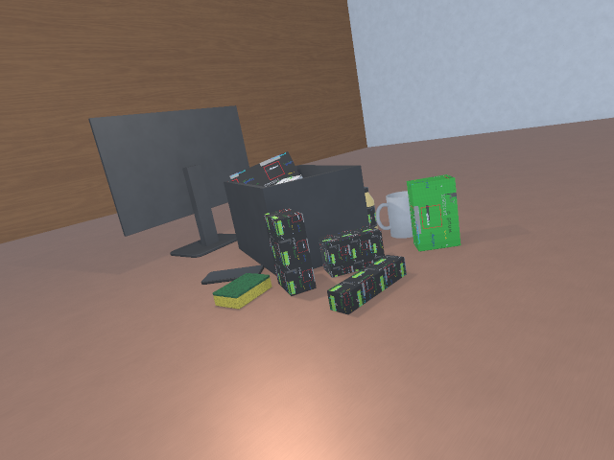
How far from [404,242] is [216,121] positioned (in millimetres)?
802

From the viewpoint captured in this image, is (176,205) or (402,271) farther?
(176,205)

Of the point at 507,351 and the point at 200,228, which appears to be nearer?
the point at 507,351

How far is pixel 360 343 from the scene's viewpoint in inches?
23.48

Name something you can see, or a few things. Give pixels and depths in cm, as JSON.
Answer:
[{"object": "box", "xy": [351, 250], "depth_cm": 87.2}, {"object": "phone", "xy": [230, 274], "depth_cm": 99.8}, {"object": "mug", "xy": [397, 215], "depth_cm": 104.6}]

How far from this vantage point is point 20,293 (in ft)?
3.964

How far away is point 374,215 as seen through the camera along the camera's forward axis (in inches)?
45.57

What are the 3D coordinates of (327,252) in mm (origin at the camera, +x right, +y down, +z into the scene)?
(45, 50, 860)

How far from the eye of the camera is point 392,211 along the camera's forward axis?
3.455ft

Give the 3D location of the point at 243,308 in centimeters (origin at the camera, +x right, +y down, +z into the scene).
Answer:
(-13.1, 16.1, 80.2)

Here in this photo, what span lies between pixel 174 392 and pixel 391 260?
47.0 centimetres

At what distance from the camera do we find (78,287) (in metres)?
1.166

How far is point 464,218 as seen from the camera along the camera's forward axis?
1129 mm

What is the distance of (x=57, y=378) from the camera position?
0.661 meters

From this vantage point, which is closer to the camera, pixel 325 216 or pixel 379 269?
pixel 379 269

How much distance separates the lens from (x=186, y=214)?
1.294 meters

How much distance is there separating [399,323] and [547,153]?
1.777 m

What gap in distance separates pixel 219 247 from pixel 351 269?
1.889 feet
